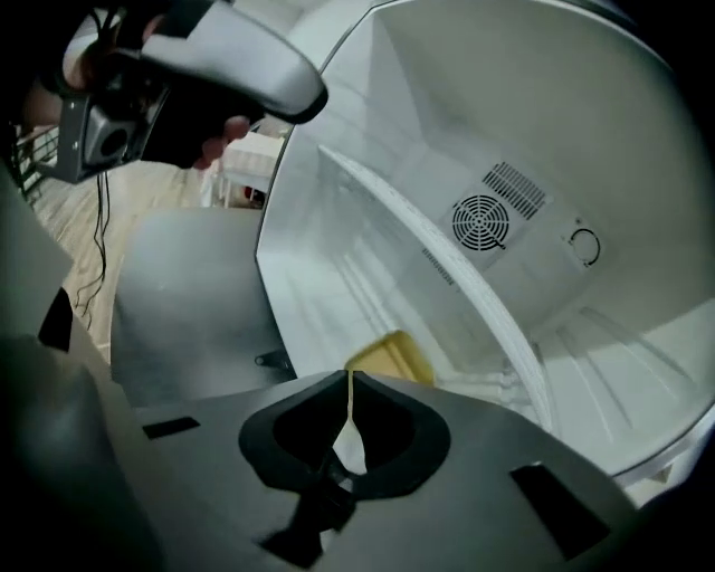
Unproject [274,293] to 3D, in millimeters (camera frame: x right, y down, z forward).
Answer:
(-137, 12, 267)

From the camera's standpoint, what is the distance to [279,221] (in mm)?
259

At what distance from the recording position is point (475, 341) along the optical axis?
0.740 ft

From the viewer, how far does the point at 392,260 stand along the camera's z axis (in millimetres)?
331

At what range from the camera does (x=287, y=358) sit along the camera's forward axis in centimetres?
22.5

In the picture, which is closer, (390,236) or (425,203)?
(425,203)

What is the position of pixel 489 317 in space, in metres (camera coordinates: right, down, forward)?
(0.090, 0.021, 0.095)

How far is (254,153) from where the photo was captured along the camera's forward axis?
2.565ft

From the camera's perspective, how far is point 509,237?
0.588 ft

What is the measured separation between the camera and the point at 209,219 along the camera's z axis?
333mm

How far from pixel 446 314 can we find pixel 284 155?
0.34m

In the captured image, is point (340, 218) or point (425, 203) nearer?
point (425, 203)

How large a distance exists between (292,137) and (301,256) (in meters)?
0.22

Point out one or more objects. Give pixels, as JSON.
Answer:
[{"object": "yellow container", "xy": [394, 359]}]

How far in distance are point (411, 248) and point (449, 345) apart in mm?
186

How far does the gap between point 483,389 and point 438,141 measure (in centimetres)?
39.2

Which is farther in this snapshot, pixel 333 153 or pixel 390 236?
pixel 390 236

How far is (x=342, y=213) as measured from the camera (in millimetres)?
311
